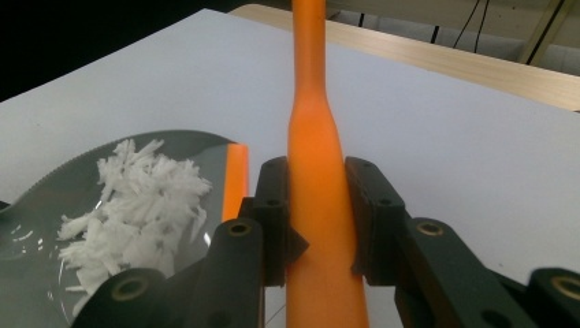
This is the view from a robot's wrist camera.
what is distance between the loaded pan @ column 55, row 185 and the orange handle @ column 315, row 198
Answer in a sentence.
That's roughly 8.1 inches.
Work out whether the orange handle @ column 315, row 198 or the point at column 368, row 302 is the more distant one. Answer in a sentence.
The point at column 368, row 302 is further.
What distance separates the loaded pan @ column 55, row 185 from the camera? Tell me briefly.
Maybe 8.2 inches.
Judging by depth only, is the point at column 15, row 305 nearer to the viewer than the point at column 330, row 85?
yes
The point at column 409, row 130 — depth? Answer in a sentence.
That's 10.3 inches.
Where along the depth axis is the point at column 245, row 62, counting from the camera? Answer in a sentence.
It's roughly 14.7 inches from the lens.
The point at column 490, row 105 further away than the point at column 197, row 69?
no
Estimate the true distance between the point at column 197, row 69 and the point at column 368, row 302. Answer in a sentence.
It's about 12.9 inches.
